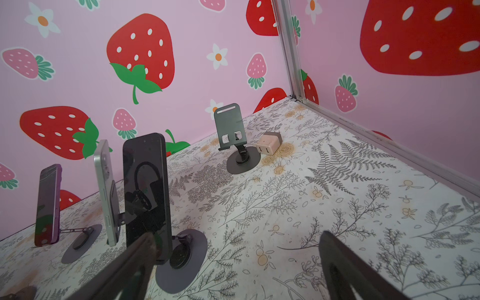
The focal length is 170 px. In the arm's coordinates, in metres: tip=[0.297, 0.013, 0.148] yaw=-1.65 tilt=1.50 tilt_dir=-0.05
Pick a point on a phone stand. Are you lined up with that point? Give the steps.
Phone stand: at (244, 159)
Spot straight below the gripper: below the image
Error right in the image ≈ -0.030 m
Error up in the image ≈ 0.250 m
Image right, in the arm's axes = (cos(yaw), sin(yaw)) = (cos(-1.65), sin(-1.65)) = (-0.079, -0.997)
Image up, in the arm's axes = (-sin(yaw), cos(yaw)) = (0.997, -0.079)
Move = error right × image right + error up × image up = -0.030 × (-0.079, -0.997) + 0.250 × (0.997, -0.079) = (0.252, 0.010) m
New position = tip + move = (0.297, 0.013) + (0.252, 0.010) = (0.549, 0.023) m
Distance to move = √(0.252² + 0.010²) = 0.252 m
Lined up (within 0.02 m)? 0.252 ≥ 0.02, so no
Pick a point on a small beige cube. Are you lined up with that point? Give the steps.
Small beige cube: at (269, 143)
Spot straight below the gripper: below the image
Error right in the image ≈ 0.034 m
Error up in the image ≈ 0.247 m
Image right, in the arm's axes = (cos(yaw), sin(yaw)) = (cos(-1.65), sin(-1.65)) = (-0.079, -0.997)
Image up, in the arm's axes = (-sin(yaw), cos(yaw)) = (0.997, -0.079)
Move = error right × image right + error up × image up = 0.034 × (-0.079, -0.997) + 0.247 × (0.997, -0.079) = (0.244, -0.053) m
New position = tip + move = (0.297, 0.013) + (0.244, -0.053) = (0.541, -0.040) m
Distance to move = √(0.244² + (-0.053)²) = 0.250 m
Lined up (within 0.02 m)? 0.250 ≥ 0.02, so no
